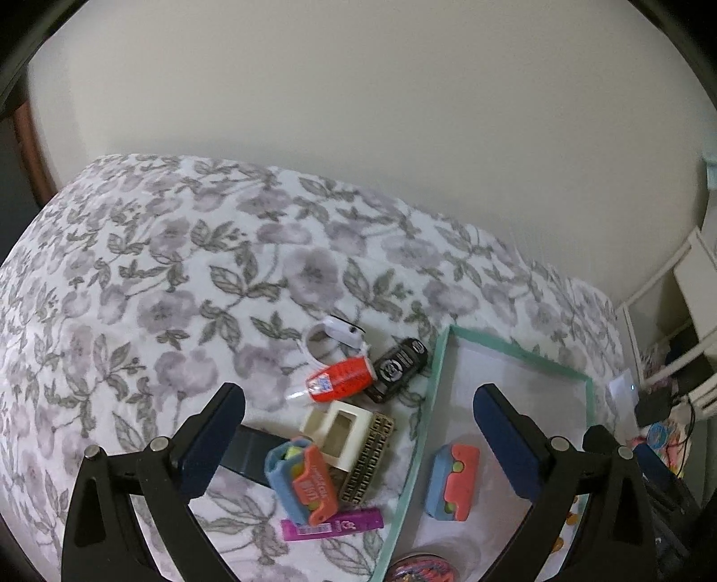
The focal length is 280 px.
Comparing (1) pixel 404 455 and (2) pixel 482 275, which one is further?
(2) pixel 482 275

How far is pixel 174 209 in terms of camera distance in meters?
0.317

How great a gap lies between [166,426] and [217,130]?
453 mm

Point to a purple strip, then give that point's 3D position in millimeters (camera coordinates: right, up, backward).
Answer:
(333, 528), at (-18, -171, -162)

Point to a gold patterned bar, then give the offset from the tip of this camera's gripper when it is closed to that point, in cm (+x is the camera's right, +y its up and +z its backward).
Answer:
(370, 457), offset (1.1, -8.5, -6.6)

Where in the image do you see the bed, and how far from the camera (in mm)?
(179,269), 268 mm

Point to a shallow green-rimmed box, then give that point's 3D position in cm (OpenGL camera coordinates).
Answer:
(442, 358), at (7.5, -4.6, -23.4)

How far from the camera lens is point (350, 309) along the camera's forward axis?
0.920 ft

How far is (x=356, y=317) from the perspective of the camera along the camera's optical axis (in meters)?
0.277

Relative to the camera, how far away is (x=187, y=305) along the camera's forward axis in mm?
249

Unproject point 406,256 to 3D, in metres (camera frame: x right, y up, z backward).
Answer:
(0.061, 0.063, -0.333)

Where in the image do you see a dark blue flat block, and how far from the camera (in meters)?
(250, 452), 0.170 meters

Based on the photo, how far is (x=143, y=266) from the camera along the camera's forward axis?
0.262 m

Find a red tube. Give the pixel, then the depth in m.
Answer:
[342, 381], 0.206 m

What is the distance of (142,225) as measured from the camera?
0.967 feet

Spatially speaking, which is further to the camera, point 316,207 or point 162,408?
point 316,207

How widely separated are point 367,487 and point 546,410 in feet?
0.737

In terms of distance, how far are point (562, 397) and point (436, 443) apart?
191 mm

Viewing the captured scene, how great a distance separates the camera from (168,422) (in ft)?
0.614

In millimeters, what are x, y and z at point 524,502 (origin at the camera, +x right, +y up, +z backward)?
(173, -202, -190)

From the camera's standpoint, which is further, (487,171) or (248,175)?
(248,175)

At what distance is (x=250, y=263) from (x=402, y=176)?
0.824 ft

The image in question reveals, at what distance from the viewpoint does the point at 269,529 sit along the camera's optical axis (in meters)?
0.160
